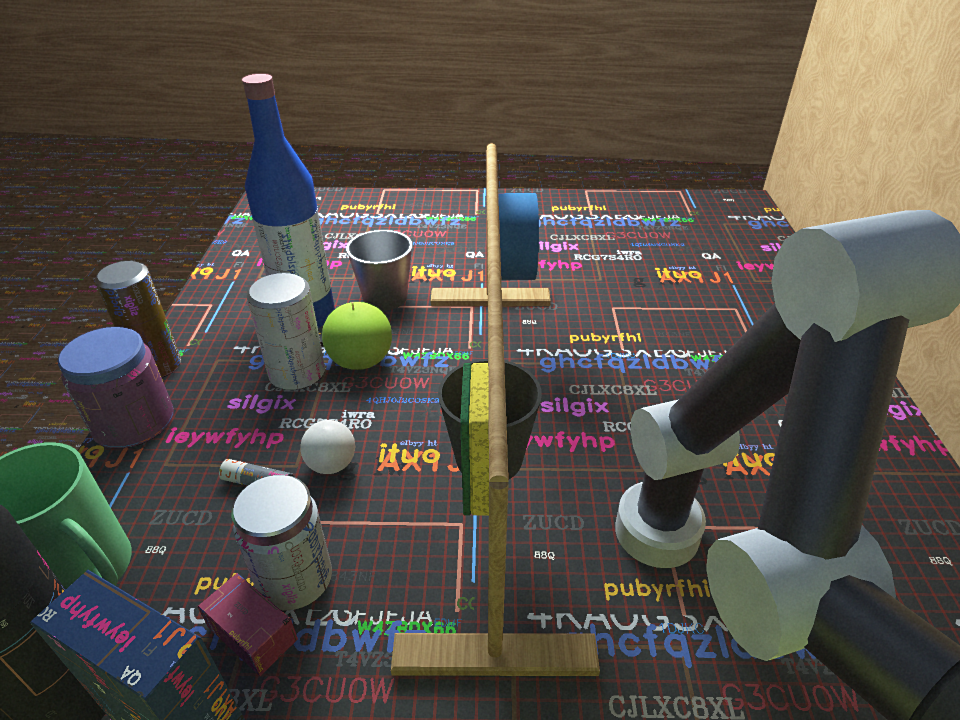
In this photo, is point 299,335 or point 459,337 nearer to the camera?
point 299,335

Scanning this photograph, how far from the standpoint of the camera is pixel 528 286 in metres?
0.937

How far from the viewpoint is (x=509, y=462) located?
21.49 inches

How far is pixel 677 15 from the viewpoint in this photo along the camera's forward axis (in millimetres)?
2713

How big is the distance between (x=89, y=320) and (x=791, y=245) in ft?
7.548

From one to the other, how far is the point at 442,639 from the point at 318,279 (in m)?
0.470

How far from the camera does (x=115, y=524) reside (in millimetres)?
580

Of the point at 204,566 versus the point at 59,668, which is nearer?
the point at 59,668

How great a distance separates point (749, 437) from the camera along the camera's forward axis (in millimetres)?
713

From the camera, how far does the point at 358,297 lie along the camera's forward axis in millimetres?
917

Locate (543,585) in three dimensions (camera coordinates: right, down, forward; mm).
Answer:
(55, 195, 579)

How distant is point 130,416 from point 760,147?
3013mm

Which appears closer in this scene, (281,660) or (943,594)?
(281,660)

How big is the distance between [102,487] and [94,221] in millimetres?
2405

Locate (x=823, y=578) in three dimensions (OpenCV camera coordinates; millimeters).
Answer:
(157, 100, 307)

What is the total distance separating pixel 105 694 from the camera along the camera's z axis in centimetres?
39.3

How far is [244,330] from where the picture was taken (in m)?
0.861
